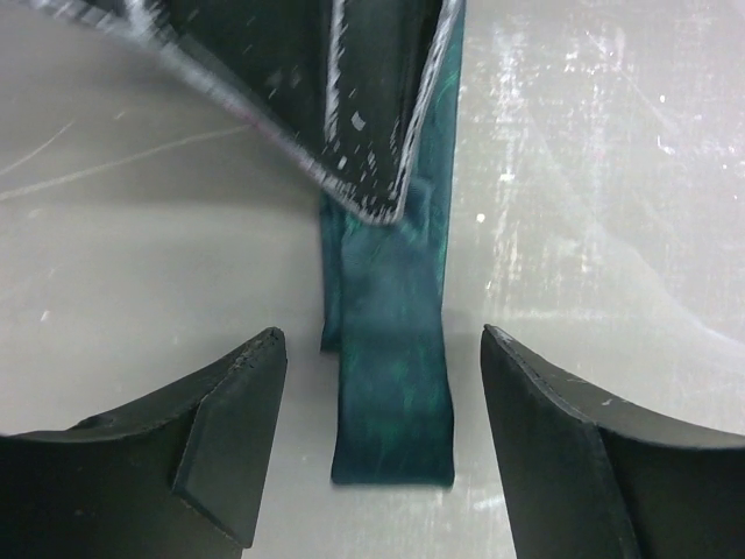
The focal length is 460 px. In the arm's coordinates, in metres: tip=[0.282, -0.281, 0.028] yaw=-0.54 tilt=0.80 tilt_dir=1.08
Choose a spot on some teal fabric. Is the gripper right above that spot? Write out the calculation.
Teal fabric: at (384, 273)
Spot straight below the gripper: (381, 338)
Offset right in the image ~ 0.001 m
Offset up in the image ~ 0.022 m
Image right, in the arm's axes = (cos(yaw), sin(yaw)) = (cos(-0.54), sin(-0.54)) = (0.858, -0.514)
Image up, in the arm's axes = (-sin(yaw), cos(yaw)) = (0.514, 0.858)
Move = offset right * image right + offset up * image up = 0.001 * (0.858, -0.514) + 0.022 * (0.514, 0.858) = (0.012, 0.018) m
Target = tip + move = (0.282, -0.281) + (0.012, 0.018) = (0.294, -0.263) m
Distance to move = sqrt(0.012**2 + 0.018**2) = 0.022 m
Lined up (within 0.02 m)? 0.022 >= 0.02, so no
